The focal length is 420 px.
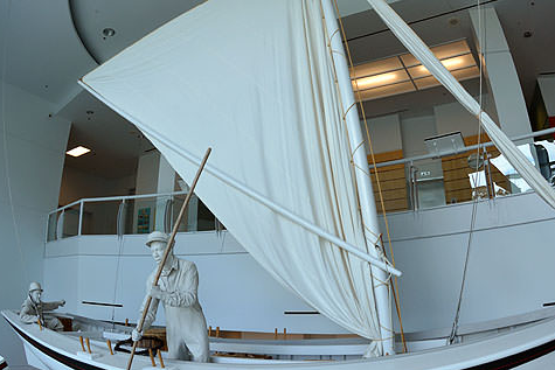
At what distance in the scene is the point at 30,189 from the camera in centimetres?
1047

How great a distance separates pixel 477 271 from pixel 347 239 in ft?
7.52

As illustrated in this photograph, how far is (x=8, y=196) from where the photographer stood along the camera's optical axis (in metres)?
9.88

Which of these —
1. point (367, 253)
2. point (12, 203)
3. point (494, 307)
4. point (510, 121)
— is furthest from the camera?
point (12, 203)

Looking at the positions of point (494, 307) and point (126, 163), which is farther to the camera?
point (126, 163)

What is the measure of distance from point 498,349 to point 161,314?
614 cm

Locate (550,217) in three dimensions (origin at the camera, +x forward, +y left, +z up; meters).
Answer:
(4.25, -2.95, -0.35)

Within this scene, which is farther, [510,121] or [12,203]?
[12,203]

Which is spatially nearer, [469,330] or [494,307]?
[469,330]

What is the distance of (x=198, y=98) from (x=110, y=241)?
5.50 meters

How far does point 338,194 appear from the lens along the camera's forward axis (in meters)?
3.37

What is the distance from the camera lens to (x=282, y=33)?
3979mm

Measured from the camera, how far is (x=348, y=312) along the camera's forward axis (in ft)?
9.84

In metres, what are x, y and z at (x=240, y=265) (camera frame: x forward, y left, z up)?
(6.55, 0.57, -1.28)

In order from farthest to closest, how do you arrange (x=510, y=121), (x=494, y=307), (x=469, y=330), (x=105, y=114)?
(x=105, y=114)
(x=510, y=121)
(x=494, y=307)
(x=469, y=330)

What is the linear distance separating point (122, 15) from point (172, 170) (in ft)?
11.4

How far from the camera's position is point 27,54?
32.4 ft

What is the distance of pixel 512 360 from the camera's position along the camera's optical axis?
2.07m

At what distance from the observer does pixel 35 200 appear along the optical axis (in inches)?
414

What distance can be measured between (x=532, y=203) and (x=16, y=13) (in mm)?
9810

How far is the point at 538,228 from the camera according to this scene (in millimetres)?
4310

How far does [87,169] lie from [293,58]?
46.6ft

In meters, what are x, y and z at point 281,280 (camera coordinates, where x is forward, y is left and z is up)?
(3.31, -0.04, -0.77)
